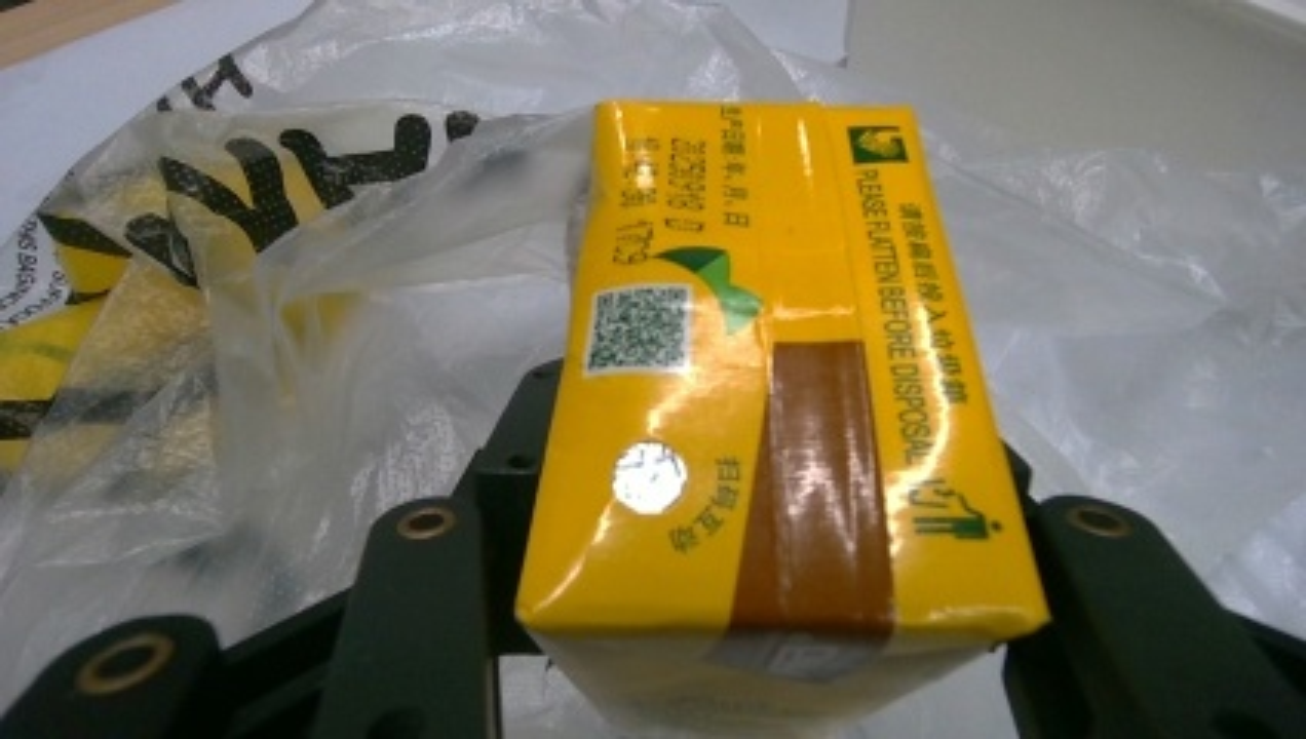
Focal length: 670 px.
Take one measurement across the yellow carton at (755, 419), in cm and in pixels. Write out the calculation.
True span ≈ 4.5 cm
Edges: (556, 416), (993, 424)
Span in pixels = √((993 − 556)² + (424 − 416)²) = 437 px
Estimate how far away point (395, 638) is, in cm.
5.8
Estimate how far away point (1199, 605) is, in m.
0.061
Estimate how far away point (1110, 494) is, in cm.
16.2
